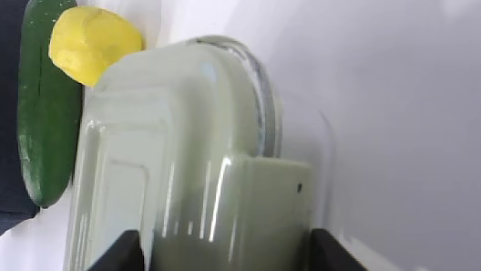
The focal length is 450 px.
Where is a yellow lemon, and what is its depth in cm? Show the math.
Location: (93, 37)
Edge pixels: (56, 65), (120, 17)
Apparent size = √((120 − 56)² + (65 − 17)²) = 80 px
Physical size ≈ 4.9 cm
Distance from the camera = focal length × physical size / apparent size = 450 × 4.9 / 80 = 27.6 cm
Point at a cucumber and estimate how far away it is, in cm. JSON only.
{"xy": [50, 97], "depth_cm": 34.1}
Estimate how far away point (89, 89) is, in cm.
35.3
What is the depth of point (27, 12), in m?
0.358
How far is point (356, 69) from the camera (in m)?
0.157
